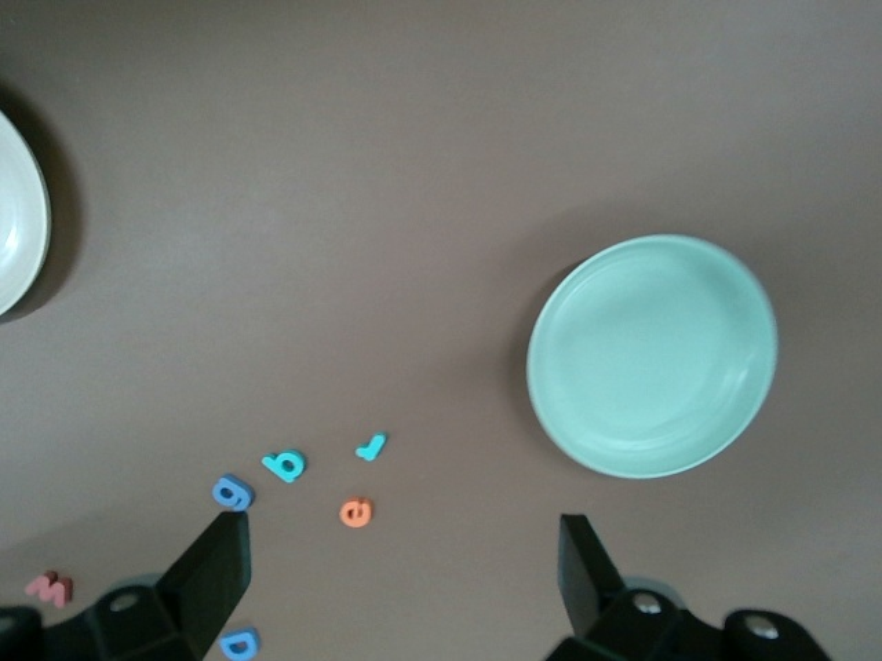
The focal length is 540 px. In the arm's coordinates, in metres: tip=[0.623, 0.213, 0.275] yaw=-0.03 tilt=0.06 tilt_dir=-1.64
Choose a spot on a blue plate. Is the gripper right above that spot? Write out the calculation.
Blue plate: at (653, 351)
Spot straight below the gripper: (428, 344)
Offset right in the picture ≈ 0.187 m
Offset up in the picture ≈ -0.009 m
Picture right, in the arm's axes = (cos(yaw), sin(yaw)) = (cos(-0.03), sin(-0.03)) = (1.000, -0.030)
Picture up, in the arm's axes = (-sin(yaw), cos(yaw)) = (0.030, 1.000)
Move = offset right × picture right + offset up × picture up = 0.187 × (1.000, -0.030) + (-0.009) × (0.030, 1.000) = (0.187, -0.015) m
Goal = tip + move = (0.623, 0.213) + (0.187, -0.015) = (0.810, 0.198) m
Length of the move = √(0.187² + (-0.015)²) = 0.188 m
Lined up (within 0.02 m)? 0.188 ≥ 0.02, so no
